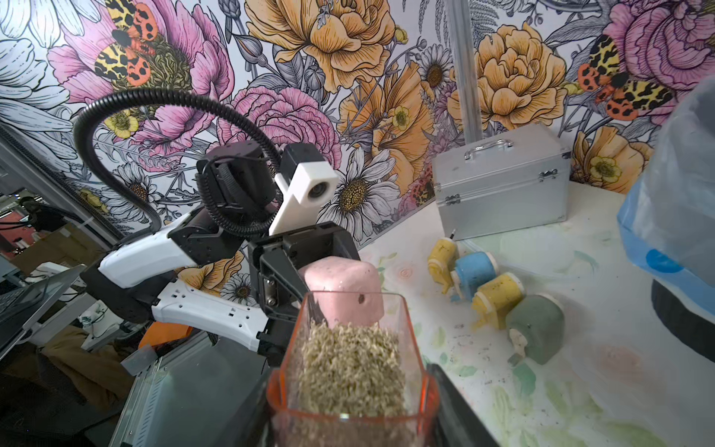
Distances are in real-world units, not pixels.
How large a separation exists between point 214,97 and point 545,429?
81.1 cm

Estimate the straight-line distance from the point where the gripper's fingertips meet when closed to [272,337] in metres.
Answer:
0.411

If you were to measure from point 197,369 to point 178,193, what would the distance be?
44.8 centimetres

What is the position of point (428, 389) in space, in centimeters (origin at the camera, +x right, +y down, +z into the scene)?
(2.5, 4.7, 8.0)

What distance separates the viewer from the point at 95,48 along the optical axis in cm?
47.5

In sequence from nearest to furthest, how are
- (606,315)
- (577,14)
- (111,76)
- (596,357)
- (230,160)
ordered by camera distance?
1. (230,160)
2. (596,357)
3. (606,315)
4. (577,14)
5. (111,76)

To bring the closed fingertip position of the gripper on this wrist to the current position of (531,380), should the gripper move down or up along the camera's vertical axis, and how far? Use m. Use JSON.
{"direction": "down", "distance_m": 0.157}

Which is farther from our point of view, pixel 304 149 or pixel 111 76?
pixel 111 76

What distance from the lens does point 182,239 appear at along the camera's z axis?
0.312 metres

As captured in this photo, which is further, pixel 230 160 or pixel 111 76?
pixel 111 76

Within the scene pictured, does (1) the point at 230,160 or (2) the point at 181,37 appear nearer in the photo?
(1) the point at 230,160

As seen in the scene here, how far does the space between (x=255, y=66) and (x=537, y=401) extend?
2.564ft

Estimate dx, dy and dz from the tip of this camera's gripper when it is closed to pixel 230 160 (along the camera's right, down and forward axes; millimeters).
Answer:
(-125, -121, 162)

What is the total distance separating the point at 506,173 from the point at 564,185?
11.5 centimetres

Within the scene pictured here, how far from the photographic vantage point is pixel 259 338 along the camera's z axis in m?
0.452

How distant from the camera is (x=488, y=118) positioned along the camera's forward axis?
2.491 feet

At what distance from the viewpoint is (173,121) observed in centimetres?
55.7

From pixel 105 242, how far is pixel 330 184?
0.666 meters

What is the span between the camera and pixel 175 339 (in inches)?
31.67

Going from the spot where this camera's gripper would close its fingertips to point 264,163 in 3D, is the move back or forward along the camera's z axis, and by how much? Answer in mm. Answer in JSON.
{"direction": "forward", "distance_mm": 181}

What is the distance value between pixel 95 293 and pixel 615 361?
78.7 centimetres

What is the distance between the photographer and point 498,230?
0.602m

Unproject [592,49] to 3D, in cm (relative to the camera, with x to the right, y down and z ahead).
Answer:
(45.5, -32.3, 47.1)

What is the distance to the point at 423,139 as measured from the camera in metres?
0.780

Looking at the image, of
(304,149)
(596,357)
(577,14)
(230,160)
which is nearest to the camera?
(304,149)

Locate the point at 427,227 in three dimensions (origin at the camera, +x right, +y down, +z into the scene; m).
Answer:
(0.221, -0.016, 0.723)

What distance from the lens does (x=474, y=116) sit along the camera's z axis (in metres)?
0.781
